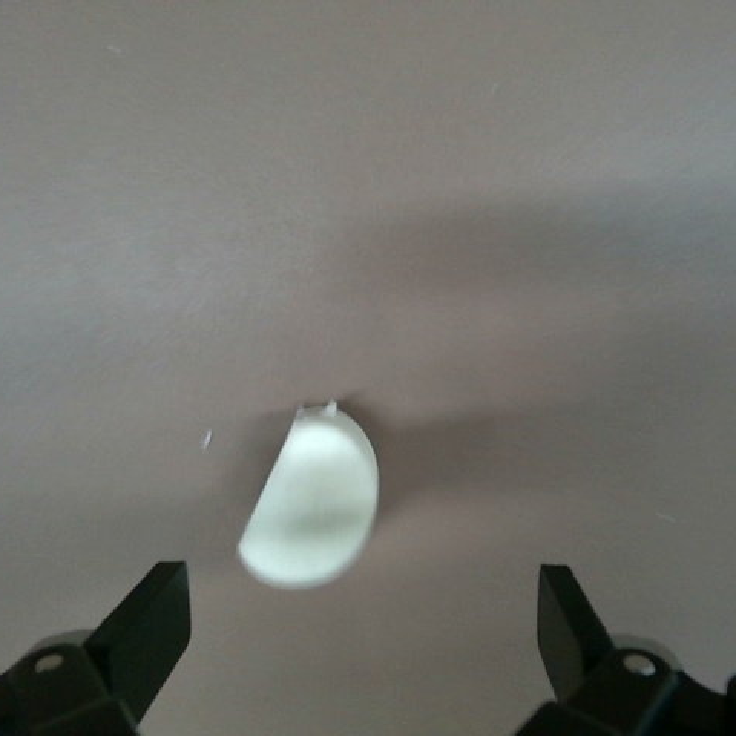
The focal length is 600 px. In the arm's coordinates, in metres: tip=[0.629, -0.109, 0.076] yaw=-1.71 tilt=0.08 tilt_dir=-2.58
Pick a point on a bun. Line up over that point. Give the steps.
Bun: at (312, 506)
Where the gripper would land: (364, 521)
Error right in the image: about -0.018 m
Error up in the image: about 0.007 m
Image right, in the arm's axes = (cos(yaw), sin(yaw)) = (cos(-1.71), sin(-1.71)) = (-0.139, -0.990)
Image up, in the arm's axes = (-sin(yaw), cos(yaw)) = (0.990, -0.139)
Move = error right * image right + error up * image up = -0.018 * (-0.139, -0.990) + 0.007 * (0.990, -0.139) = (0.009, 0.017) m
Target = tip + move = (0.629, -0.109) + (0.009, 0.017) = (0.638, -0.092) m
Length of the move = sqrt(0.009^2 + 0.017^2) = 0.019 m
Lined up before moving (within 0.02 m)? 0.019 < 0.02, so yes
